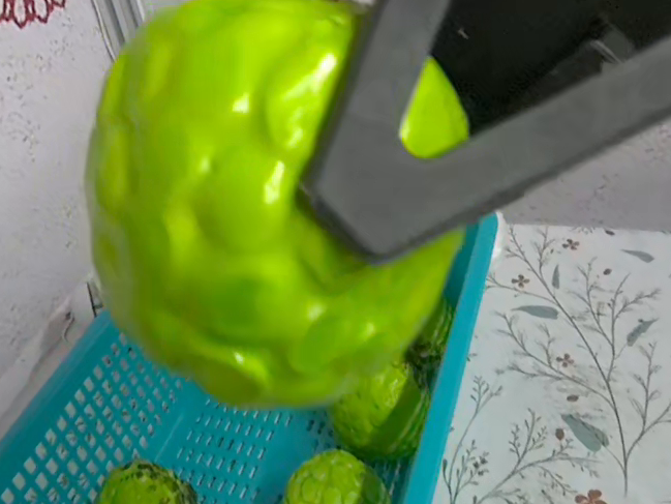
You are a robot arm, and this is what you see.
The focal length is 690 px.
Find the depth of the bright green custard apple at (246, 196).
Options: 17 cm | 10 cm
10 cm
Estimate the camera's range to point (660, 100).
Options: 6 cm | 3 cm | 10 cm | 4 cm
10 cm
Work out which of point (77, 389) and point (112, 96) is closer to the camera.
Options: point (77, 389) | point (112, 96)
point (112, 96)
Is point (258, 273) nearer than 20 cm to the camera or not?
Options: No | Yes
Yes
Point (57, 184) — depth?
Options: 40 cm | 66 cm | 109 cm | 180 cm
66 cm
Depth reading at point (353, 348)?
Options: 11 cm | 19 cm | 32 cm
11 cm
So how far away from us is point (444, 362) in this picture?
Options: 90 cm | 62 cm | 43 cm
43 cm
